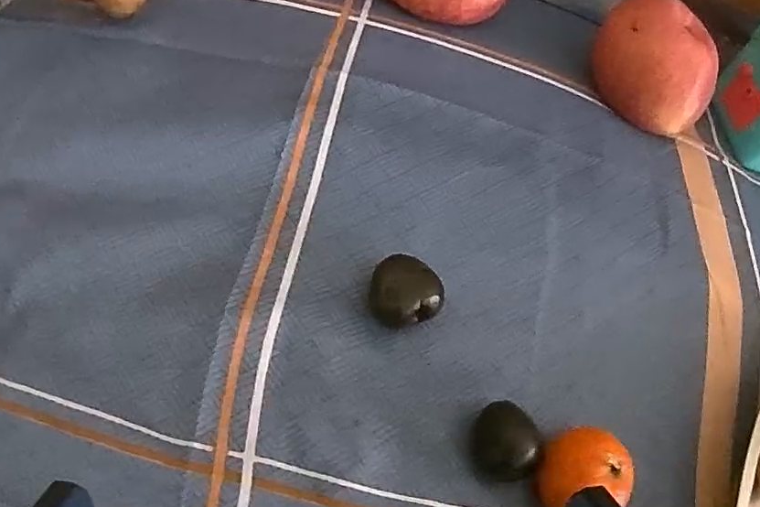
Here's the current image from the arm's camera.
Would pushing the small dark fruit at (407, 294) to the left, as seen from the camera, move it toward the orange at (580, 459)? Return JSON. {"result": "no"}
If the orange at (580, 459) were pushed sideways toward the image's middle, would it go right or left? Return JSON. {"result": "left"}
